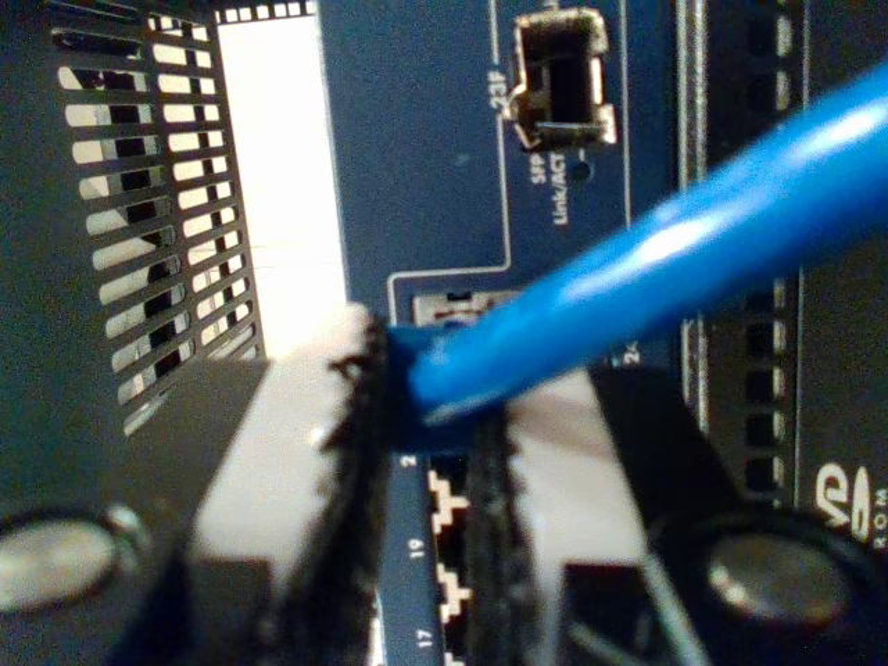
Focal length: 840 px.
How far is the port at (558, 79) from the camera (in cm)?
10.7
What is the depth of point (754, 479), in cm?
11.0
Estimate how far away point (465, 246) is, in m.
0.115
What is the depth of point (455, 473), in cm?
12.5
